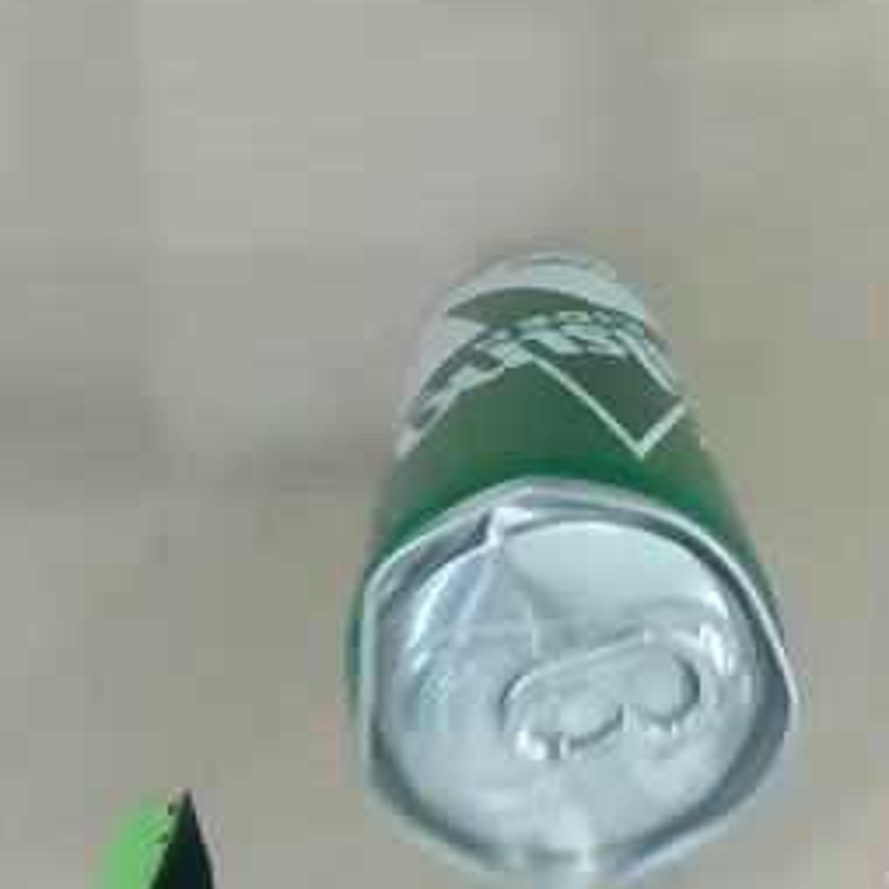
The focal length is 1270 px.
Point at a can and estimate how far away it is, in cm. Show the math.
Position in the image: (572, 687)
Edges: (352, 661), (729, 501)
Apparent span = sqrt((729 - 352)**2 + (661 - 501)**2) = 410 px
Real span ~ 4.6 cm
Distance from the camera = focal length * real span / apparent span = 1270 * 4.6 / 410 = 14.2 cm
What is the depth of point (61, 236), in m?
0.26
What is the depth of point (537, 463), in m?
0.14
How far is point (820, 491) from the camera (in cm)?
26.9
